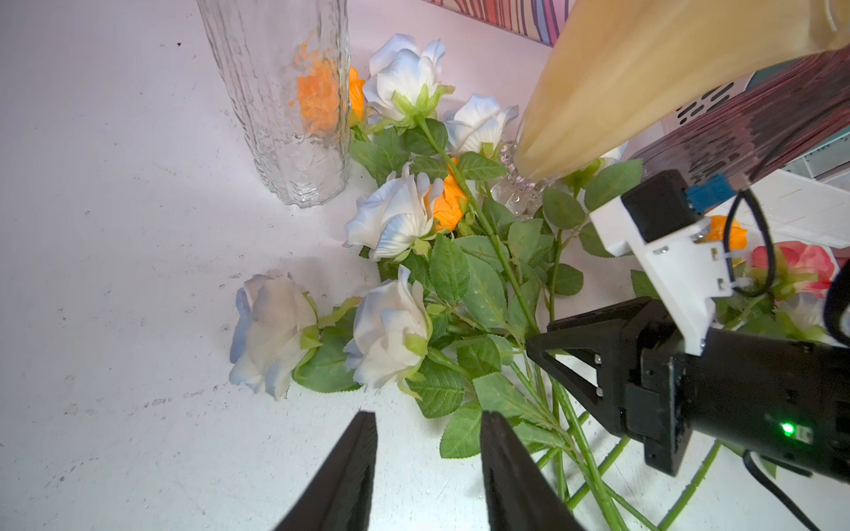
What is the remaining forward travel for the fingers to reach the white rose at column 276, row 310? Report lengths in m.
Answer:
0.090 m
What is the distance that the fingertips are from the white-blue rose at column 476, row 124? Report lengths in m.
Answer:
0.264 m
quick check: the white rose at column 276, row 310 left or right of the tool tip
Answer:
left
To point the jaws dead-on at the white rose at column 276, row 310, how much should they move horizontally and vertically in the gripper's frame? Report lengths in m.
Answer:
left: 0.094 m; down: 0.022 m
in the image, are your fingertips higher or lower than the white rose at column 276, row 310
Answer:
lower
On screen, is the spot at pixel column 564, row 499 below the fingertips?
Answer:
yes
